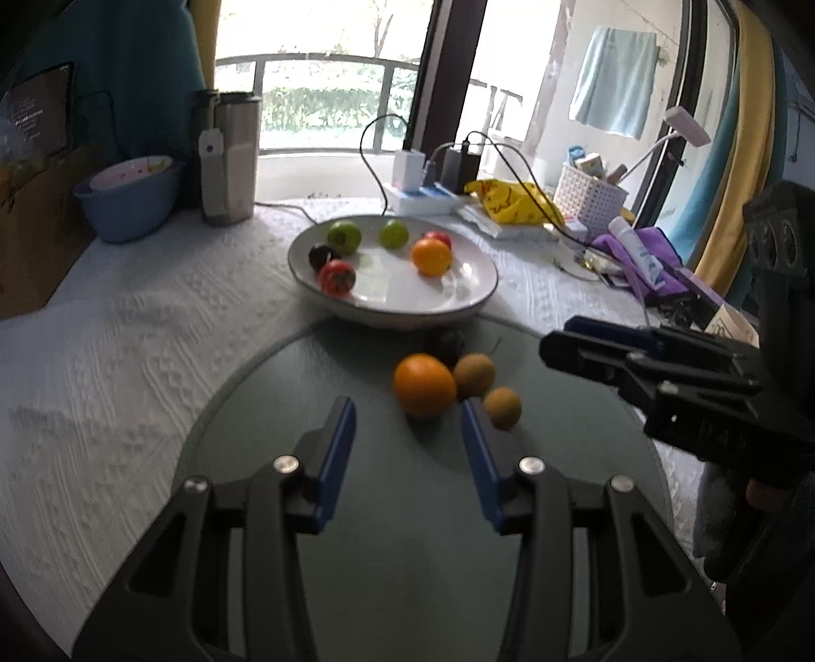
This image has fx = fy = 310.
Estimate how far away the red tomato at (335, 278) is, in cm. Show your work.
Physical size ≈ 2.7 cm
Edge pixels: (318, 278), (355, 278)
Size in the image = 355 - 318 = 37 px
Depth = focal length * physical size / size in the image = 310 * 2.7 / 37 = 22.6 cm
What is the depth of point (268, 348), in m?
0.195
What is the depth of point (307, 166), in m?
1.503
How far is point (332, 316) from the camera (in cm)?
22.8
